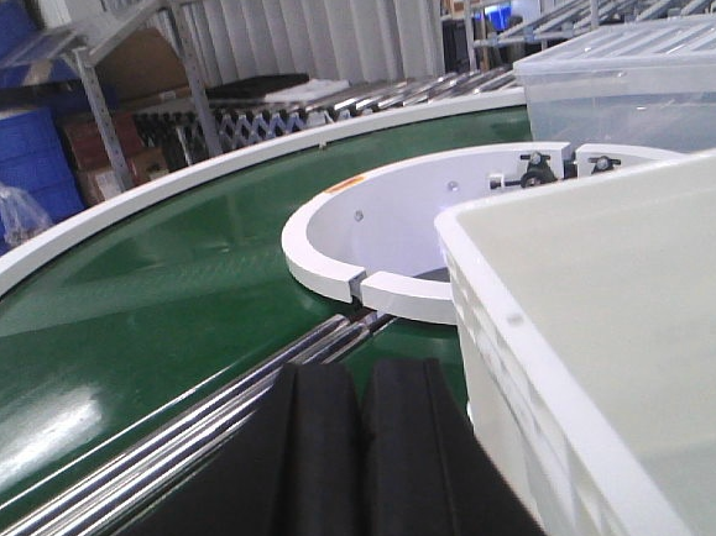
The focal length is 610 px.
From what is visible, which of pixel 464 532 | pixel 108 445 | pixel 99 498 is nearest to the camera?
pixel 464 532

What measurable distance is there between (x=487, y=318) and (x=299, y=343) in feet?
1.50

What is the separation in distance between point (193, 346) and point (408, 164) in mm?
590

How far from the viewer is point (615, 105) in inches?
41.32

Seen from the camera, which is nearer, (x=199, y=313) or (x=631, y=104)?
(x=199, y=313)

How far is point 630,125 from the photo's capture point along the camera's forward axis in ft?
3.44

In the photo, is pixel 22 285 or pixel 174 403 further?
pixel 22 285

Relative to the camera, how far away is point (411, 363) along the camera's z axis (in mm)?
112

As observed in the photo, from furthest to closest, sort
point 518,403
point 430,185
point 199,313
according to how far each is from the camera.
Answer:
point 430,185 > point 199,313 > point 518,403

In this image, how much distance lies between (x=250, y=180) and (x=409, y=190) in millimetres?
459

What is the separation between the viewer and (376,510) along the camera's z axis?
82 mm

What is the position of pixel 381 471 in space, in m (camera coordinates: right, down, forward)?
(0.003, 0.029, 0.088)

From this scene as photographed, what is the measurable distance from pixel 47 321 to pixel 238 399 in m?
0.45

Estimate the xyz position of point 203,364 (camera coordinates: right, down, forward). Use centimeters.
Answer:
(-18.1, 11.4, 71.9)

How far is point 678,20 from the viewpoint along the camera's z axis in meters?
1.27

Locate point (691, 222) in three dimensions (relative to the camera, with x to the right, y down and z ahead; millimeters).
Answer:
(207, -28, 380)

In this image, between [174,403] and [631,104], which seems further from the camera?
[631,104]

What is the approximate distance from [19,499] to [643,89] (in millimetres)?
1024

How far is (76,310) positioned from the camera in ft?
3.11

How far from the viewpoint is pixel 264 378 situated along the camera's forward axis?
669 millimetres

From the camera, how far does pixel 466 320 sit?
13.73 inches

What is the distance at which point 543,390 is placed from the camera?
22.4 cm

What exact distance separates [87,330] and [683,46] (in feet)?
3.50
